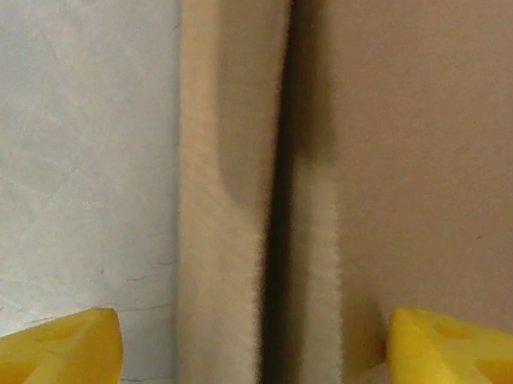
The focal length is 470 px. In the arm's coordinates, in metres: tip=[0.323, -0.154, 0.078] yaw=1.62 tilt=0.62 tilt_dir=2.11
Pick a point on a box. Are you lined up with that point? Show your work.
Box: at (234, 228)
Where the gripper would land if lowered vertically: (221, 306)
Offset right in the image ≈ 0.005 m
Offset up in the image ≈ 0.016 m
Image right, in the arm's axes = (cos(yaw), sin(yaw)) = (cos(1.62), sin(1.62)) = (-0.049, 0.999)
Image up, in the arm's axes = (-sin(yaw), cos(yaw)) = (-0.999, -0.049)
Move = offset right × image right + offset up × image up = 0.005 × (-0.049, 0.999) + 0.016 × (-0.999, -0.049) = (-0.016, 0.004) m
New position = tip + move = (0.323, -0.154) + (-0.016, 0.004) = (0.307, -0.150) m
Length of the move = √((-0.016)² + 0.004²) = 0.016 m
Lined up (within 0.02 m)? 0.016 < 0.02, so yes
